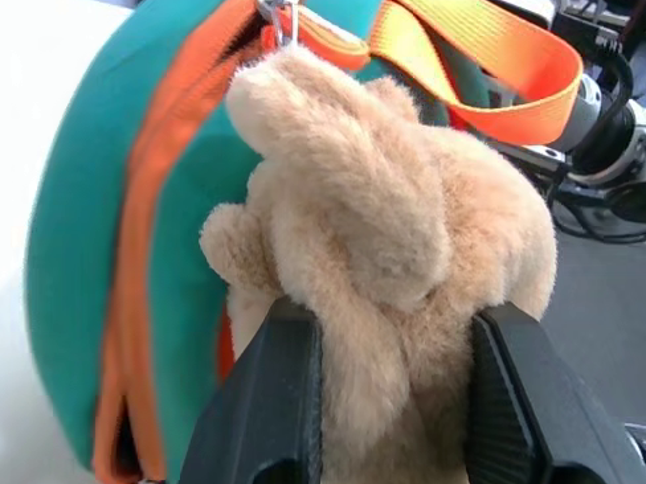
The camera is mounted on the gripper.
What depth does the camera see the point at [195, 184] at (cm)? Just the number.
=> 10.7
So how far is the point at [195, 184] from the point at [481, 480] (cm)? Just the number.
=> 7.5
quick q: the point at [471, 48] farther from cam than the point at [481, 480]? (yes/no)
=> yes
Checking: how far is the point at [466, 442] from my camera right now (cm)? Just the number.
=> 8.0
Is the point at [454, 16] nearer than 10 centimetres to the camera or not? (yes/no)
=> no
